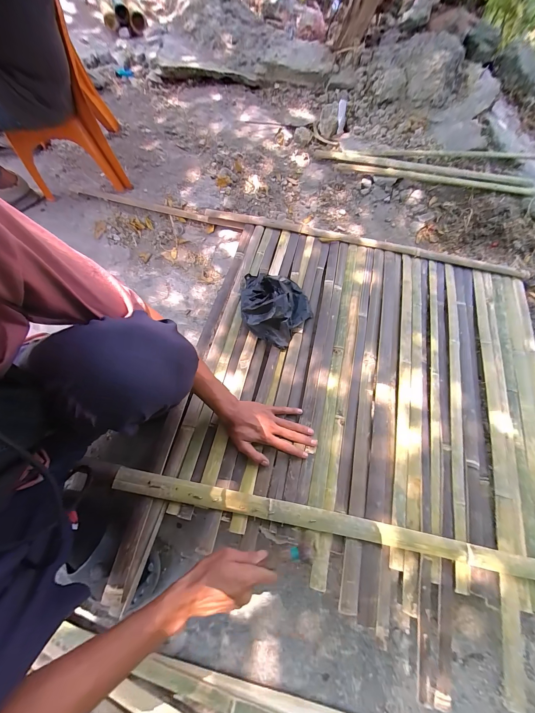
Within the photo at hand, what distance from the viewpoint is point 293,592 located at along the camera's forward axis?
53.8 cm

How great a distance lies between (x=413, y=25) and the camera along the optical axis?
1.043 meters

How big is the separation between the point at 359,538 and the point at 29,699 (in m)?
0.480

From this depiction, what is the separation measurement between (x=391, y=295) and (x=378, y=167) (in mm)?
556

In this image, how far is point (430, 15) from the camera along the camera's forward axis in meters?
1.050

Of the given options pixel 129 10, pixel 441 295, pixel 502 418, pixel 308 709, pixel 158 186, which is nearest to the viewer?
pixel 308 709

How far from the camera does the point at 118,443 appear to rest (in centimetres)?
64.5

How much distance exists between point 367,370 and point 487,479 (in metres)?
0.347

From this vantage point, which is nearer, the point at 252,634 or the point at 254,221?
the point at 252,634

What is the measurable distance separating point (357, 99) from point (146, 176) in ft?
3.054

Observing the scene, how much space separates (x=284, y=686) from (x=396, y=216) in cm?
130.7

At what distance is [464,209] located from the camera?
901 millimetres

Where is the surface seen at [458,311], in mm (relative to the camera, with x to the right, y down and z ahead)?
(567, -133, 767)

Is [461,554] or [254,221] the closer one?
[461,554]

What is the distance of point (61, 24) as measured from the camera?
70.9cm

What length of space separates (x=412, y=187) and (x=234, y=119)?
34.41 inches

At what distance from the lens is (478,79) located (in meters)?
1.045

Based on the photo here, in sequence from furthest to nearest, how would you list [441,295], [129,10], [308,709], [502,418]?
[129,10] > [441,295] > [502,418] > [308,709]

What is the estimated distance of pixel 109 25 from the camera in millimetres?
1708

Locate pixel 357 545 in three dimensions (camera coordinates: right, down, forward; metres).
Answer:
(0.173, 0.362, 0.495)

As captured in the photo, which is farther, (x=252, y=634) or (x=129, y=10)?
(x=129, y=10)

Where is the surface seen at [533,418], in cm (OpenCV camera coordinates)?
(65.8, 15.3, 63.8)

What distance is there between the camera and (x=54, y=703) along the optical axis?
273 millimetres
